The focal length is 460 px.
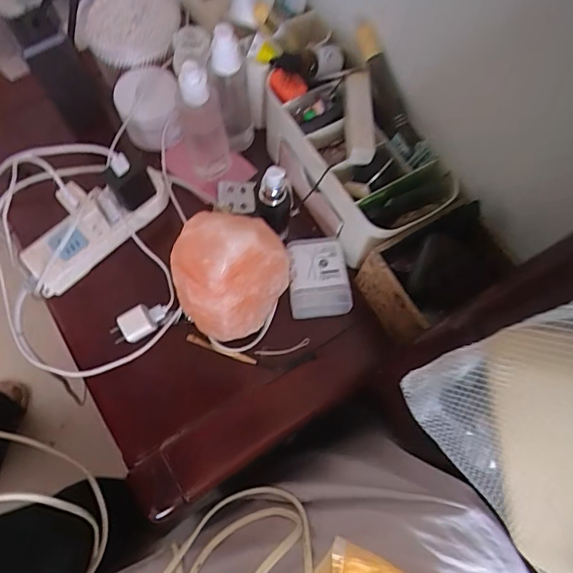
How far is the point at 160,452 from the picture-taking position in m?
0.48

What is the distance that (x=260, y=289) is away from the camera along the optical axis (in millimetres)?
428

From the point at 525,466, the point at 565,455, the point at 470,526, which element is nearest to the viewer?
the point at 565,455

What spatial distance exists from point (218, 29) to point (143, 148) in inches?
8.31

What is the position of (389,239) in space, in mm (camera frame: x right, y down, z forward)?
(102, -46, 453)

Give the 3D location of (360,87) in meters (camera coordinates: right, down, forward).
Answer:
(0.079, -0.213, 0.489)

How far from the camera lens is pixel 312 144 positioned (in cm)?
48.3

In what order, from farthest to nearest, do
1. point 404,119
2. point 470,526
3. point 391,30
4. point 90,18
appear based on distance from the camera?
point 90,18
point 404,119
point 391,30
point 470,526

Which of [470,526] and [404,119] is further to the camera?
[404,119]

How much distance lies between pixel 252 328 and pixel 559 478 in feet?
0.94

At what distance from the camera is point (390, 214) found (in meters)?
0.47

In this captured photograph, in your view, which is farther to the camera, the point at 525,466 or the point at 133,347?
the point at 133,347

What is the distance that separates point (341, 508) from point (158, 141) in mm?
474

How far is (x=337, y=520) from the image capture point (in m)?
0.45

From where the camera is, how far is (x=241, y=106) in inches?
21.11

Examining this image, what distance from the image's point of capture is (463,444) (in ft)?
0.94

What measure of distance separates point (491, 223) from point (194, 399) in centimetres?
35.6

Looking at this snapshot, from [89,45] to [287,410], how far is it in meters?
0.51

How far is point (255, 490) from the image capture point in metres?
0.53

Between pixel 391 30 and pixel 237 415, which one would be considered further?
pixel 237 415

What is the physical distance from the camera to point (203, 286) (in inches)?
15.05

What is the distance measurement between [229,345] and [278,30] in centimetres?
34.2

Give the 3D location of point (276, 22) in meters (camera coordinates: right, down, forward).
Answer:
(-0.010, -0.283, 0.490)
